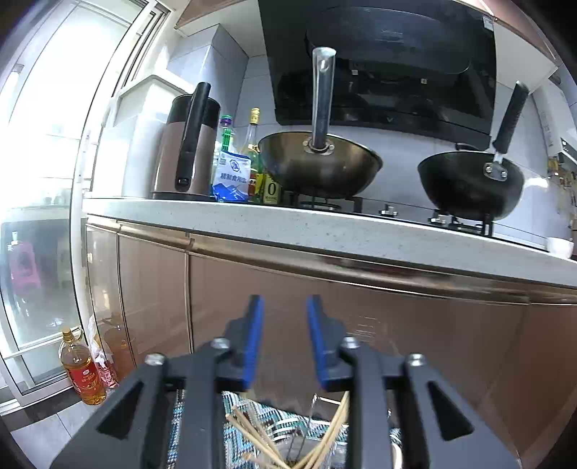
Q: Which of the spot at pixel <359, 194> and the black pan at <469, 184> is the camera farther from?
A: The spot at pixel <359, 194>.
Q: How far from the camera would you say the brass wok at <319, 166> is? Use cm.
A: 45.5cm.
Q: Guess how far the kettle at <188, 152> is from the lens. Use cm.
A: 38.7cm.
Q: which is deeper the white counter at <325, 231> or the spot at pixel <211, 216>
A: The spot at pixel <211, 216>.
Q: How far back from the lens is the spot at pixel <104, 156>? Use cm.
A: 44.4cm.
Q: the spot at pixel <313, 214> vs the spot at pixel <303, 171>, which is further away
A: The spot at pixel <303, 171>.
